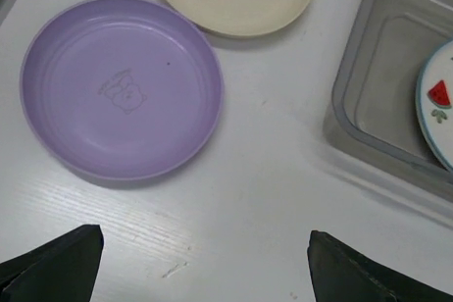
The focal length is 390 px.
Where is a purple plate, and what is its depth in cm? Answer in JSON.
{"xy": [123, 85], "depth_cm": 40.5}
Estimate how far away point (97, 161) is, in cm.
38.6
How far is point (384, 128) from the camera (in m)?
0.448
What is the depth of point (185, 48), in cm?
42.0
